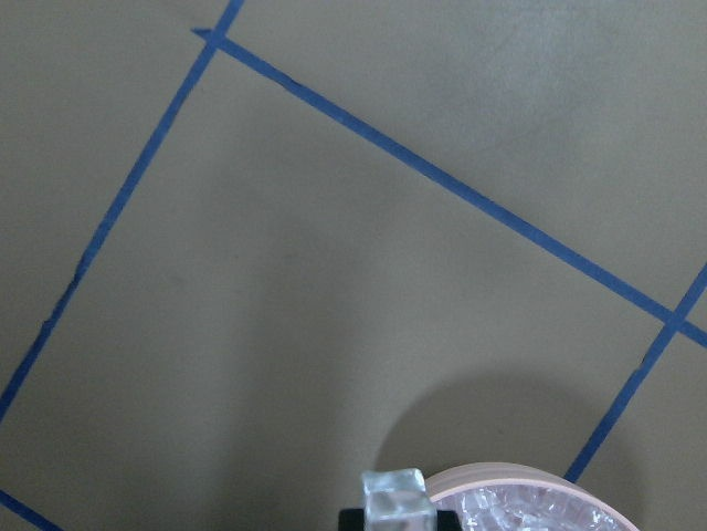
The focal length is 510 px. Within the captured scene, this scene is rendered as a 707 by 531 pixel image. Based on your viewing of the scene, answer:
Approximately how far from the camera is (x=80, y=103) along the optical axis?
0.39 meters

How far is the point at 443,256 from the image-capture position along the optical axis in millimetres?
384

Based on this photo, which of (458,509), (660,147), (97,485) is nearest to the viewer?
(458,509)

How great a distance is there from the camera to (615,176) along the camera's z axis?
37.5cm

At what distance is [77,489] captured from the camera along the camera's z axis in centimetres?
40.5

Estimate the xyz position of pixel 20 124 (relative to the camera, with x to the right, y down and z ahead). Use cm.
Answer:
(-26.0, -10.8, 39.5)

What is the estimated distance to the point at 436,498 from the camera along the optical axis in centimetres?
29.3

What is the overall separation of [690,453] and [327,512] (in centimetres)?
27.9

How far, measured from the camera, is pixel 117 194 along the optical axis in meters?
0.39

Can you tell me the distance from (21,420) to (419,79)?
0.41 meters

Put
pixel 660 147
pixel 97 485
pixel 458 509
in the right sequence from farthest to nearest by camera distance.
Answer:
1. pixel 97 485
2. pixel 660 147
3. pixel 458 509

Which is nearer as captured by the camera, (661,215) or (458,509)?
(458,509)

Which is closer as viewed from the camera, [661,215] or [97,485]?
[661,215]

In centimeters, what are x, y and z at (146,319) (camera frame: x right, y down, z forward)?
(-16.2, 4.3, 39.7)

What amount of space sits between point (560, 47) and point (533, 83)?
0.107 feet

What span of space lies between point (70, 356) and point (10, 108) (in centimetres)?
19.8

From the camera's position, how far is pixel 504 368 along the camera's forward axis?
1.265 feet

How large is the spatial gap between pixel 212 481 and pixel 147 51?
0.34 metres

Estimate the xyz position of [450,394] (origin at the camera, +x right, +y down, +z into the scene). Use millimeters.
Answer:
(72, 99, 388)

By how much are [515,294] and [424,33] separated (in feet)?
0.67

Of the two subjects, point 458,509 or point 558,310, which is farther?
point 558,310

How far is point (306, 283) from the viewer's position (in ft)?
1.28

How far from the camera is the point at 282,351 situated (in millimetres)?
393
